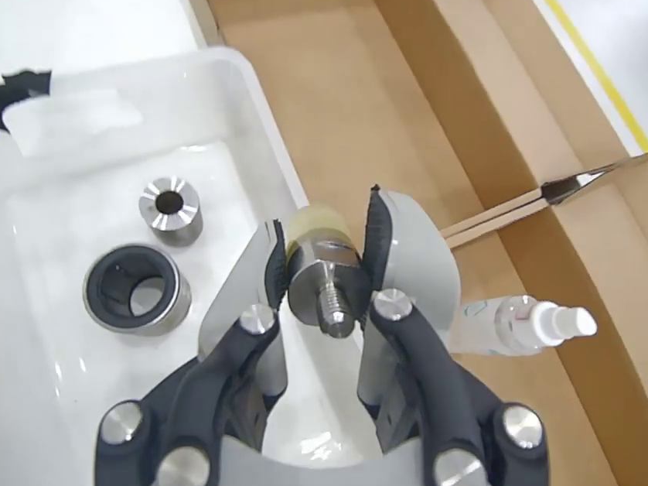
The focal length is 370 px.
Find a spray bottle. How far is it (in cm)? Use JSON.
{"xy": [510, 326], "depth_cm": 23.1}
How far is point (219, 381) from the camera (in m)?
0.073
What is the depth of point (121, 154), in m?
0.286
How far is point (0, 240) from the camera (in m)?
0.255
